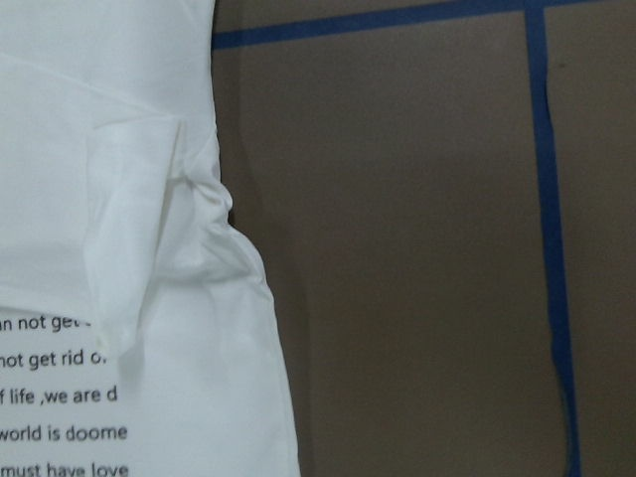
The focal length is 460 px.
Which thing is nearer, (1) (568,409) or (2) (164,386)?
(1) (568,409)

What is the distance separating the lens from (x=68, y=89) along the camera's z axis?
0.910 ft

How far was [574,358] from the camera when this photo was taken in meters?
0.236

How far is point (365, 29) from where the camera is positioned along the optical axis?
258mm

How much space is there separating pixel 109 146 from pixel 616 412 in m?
0.310

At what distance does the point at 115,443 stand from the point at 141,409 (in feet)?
0.086

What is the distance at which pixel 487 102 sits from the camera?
0.810 feet

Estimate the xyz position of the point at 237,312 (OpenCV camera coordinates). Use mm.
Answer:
(-46, 42, 258)

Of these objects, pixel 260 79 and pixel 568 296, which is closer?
pixel 568 296

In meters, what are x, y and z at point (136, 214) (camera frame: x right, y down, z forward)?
(-0.103, -0.013, 0.260)

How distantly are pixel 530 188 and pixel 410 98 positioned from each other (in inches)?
3.14

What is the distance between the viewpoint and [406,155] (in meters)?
0.252

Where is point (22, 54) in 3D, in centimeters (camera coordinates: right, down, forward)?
(-18.5, -11.4, 28.4)

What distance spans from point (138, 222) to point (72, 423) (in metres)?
0.129

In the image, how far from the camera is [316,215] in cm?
25.8

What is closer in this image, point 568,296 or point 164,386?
point 568,296

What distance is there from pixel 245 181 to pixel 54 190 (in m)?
0.115

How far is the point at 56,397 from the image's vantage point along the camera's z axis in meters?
0.276

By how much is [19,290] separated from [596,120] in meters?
0.340

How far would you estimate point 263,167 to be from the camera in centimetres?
26.4

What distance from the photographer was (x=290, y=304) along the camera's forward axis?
25.9cm
